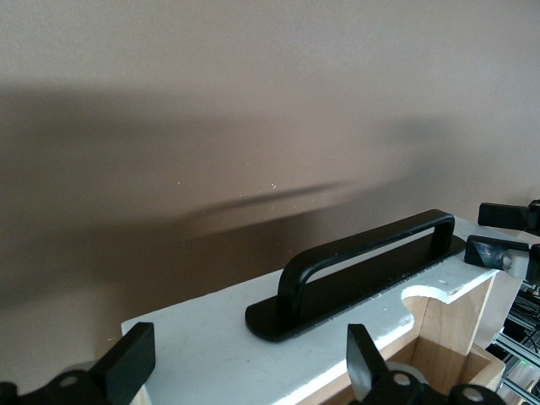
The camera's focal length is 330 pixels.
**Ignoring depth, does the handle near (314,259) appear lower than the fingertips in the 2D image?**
no

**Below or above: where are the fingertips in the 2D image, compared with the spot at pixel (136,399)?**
above

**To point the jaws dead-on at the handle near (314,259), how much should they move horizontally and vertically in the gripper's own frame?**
right 1.4 inches; up 1.1 inches

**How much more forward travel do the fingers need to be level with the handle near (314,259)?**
1.2 inches

